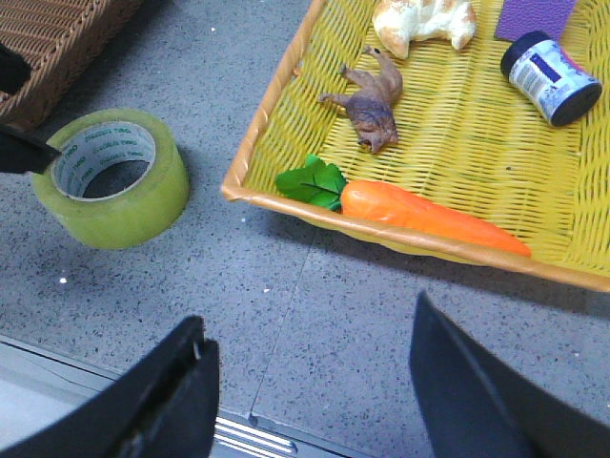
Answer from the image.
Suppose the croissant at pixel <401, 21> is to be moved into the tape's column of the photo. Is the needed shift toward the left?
yes

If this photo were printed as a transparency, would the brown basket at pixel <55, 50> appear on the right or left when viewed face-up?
left

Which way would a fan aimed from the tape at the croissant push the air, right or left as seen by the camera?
right

